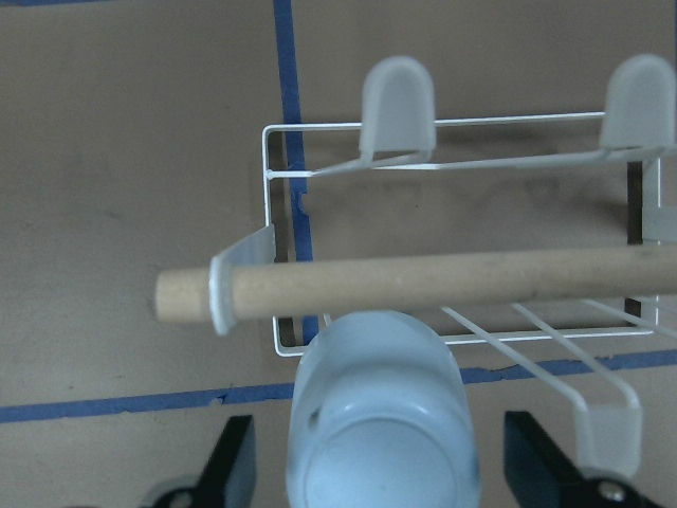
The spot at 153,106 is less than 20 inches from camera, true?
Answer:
Yep
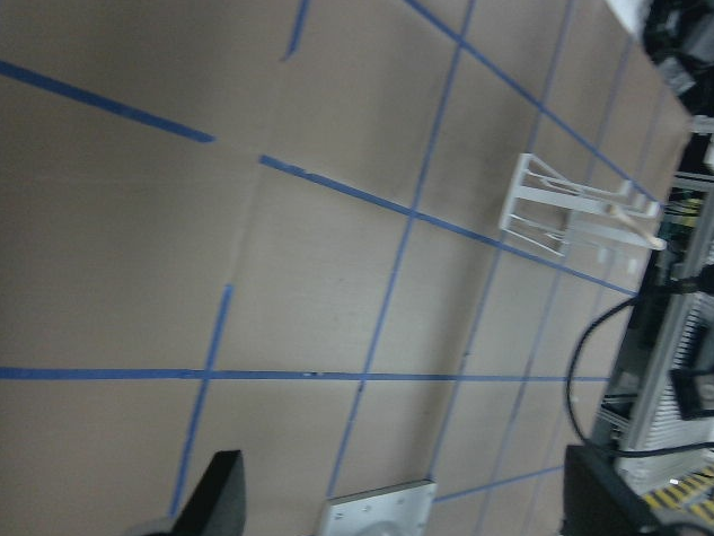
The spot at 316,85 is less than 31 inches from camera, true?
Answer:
Yep
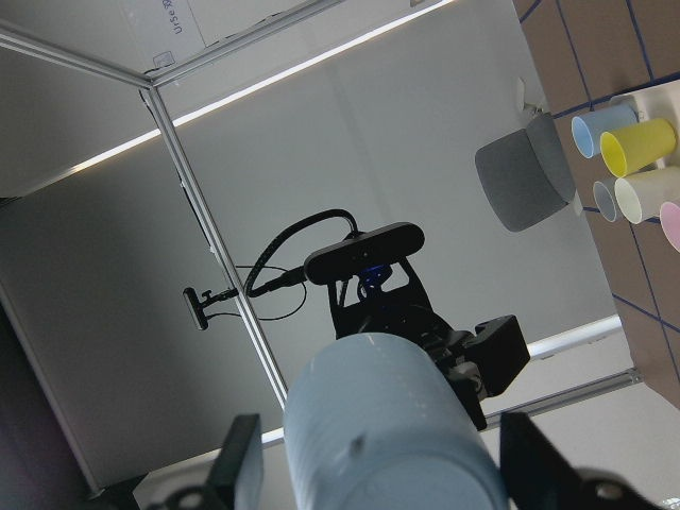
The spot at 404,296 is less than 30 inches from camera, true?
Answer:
Yep
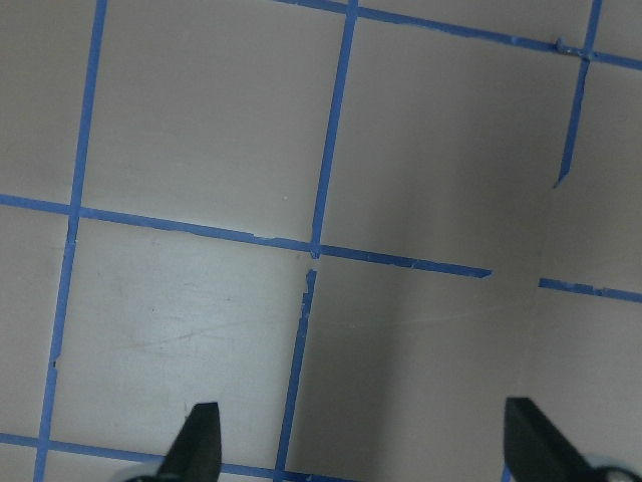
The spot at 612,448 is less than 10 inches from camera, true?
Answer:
Nope
